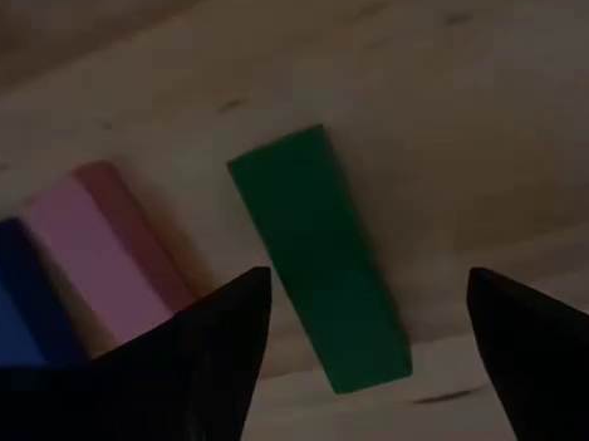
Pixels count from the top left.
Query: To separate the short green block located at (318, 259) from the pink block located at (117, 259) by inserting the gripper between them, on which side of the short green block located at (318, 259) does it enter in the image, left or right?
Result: left
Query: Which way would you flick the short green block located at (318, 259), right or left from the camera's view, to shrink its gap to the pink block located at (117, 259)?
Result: left
